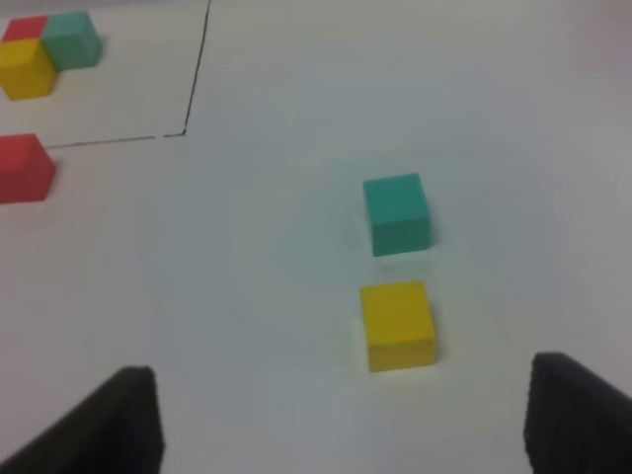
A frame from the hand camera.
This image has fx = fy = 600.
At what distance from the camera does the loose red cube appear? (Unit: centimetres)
Somewhere near 44.1 cm.
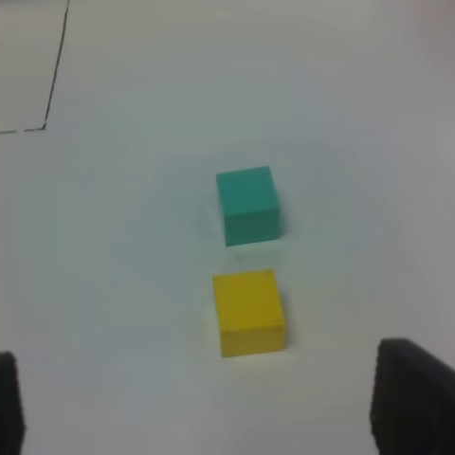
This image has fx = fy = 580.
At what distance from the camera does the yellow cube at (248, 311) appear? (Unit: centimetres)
Somewhere near 33.9 cm.
